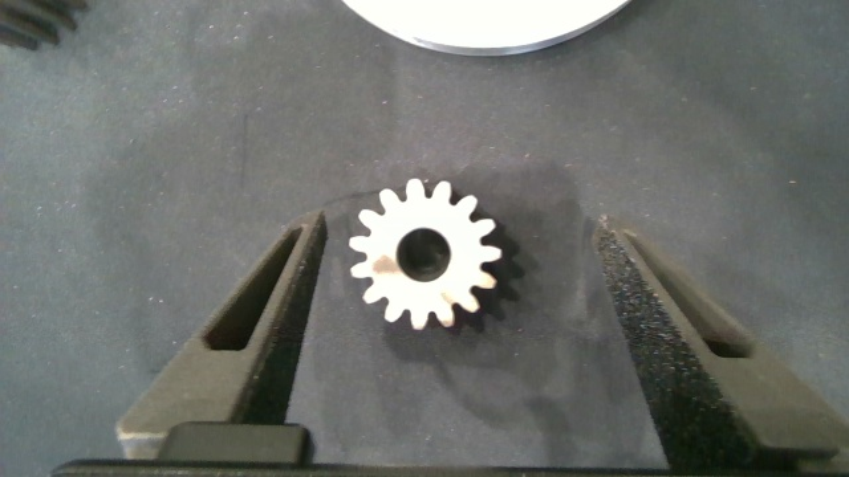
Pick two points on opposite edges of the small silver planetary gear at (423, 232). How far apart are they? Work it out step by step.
Actual size: about 3.7 cm
Edges: (419, 180), (430, 312)
Size in the image = sqrt((430 - 419)^2 + (312 - 180)^2) = 132 px
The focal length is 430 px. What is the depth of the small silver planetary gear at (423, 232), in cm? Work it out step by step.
Distance from the camera = focal length * actual size / size in the image = 430 * 3.7 / 132 = 12.1 cm
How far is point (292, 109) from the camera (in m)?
0.14
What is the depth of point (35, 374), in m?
0.15
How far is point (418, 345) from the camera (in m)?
0.14
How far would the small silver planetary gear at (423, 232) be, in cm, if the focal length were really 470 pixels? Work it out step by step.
Distance from the camera = focal length * actual size / size in the image = 470 * 3.7 / 132 = 13.2 cm
